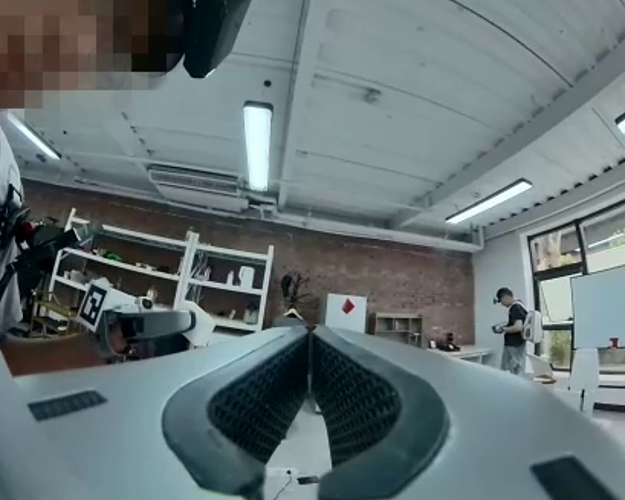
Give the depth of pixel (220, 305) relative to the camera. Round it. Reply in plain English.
Depth: 11ft.
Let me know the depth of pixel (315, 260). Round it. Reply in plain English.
That's 12ft.
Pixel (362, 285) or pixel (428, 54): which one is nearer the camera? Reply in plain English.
Closer: pixel (428, 54)
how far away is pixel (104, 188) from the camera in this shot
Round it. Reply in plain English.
Its depth is about 10ft.
